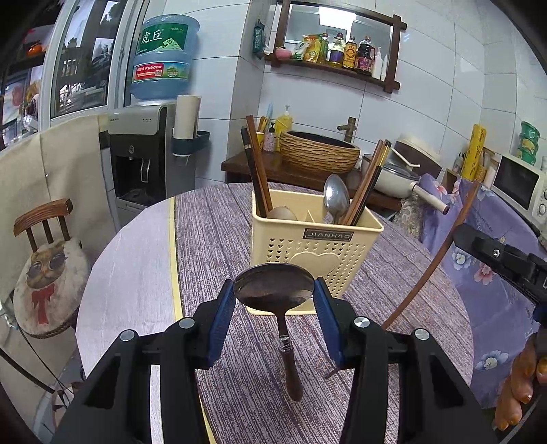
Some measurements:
Q1. Judging by depth only, is point (313, 108) nearer to the viewer than point (131, 141)? Answer yes or no.
A1. no

Q2. Judging by depth only, is point (321, 227) nearer to the viewer than point (346, 78)? Answer yes or no.
A2. yes

Q3. Judging by depth only, is point (168, 368) nearer to the viewer than point (137, 175)? Answer yes or no.
A3. yes

Q4. What distance separates point (261, 249) from the camera? Tell me briefly.
A4. The camera is 204 millimeters from point (261, 249).

